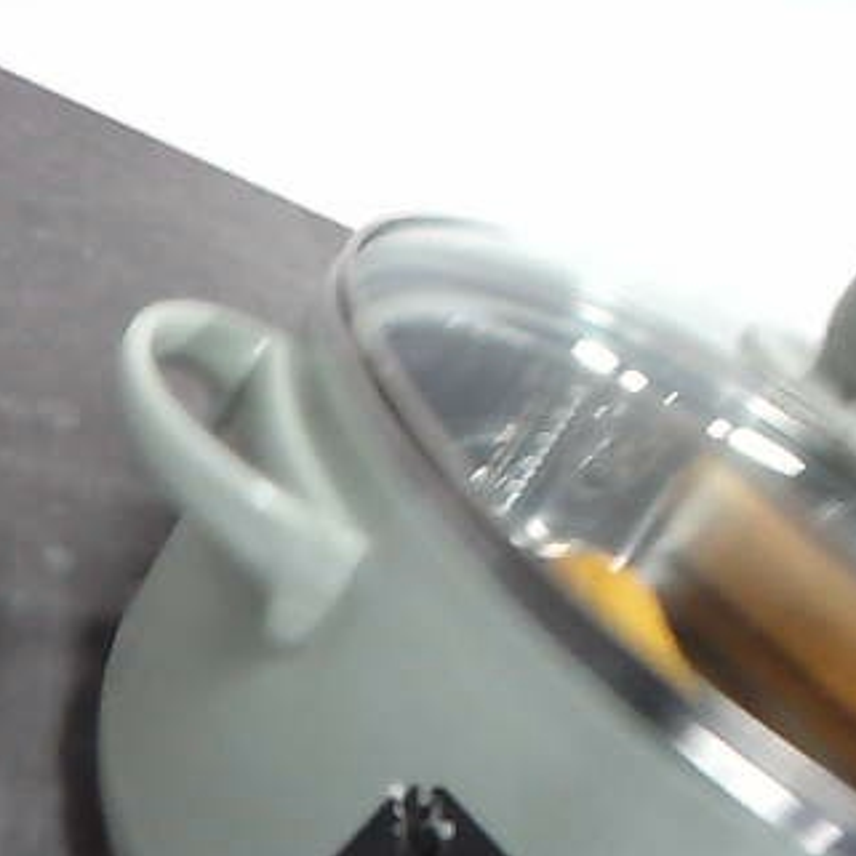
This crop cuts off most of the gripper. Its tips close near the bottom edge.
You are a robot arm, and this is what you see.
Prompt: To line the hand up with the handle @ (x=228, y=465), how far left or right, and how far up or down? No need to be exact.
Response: 3 centimetres left and 2 centimetres up

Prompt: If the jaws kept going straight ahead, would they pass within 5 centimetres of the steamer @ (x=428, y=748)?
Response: Yes

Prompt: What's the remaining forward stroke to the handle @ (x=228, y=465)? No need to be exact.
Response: Roughly 8 centimetres

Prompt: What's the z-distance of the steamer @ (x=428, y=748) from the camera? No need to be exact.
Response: Roughly 20 centimetres

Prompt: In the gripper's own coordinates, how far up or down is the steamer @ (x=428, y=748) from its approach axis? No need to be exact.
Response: 2 centimetres down

